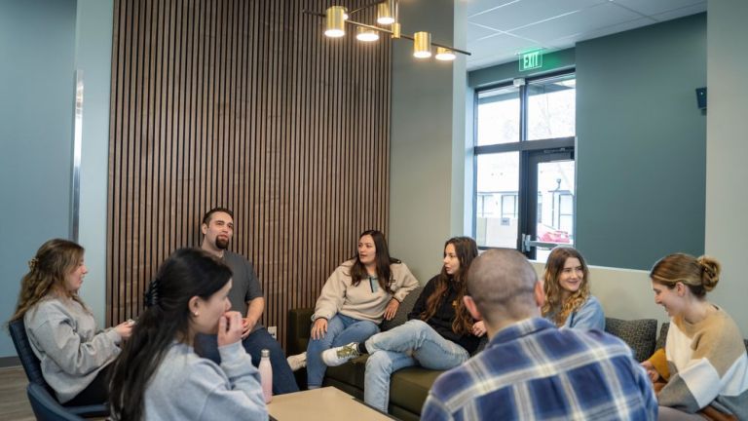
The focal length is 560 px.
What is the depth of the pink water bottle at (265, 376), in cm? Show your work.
Edges: (262, 349), (270, 401)
True span ≈ 26.7 cm
Span in pixels = √((270 − 262)² + (401 − 349)²) = 53 px
Distance from the camera = focal length × true span ÷ span in pixels = 560 × 26.7 ÷ 53 = 282.1 cm
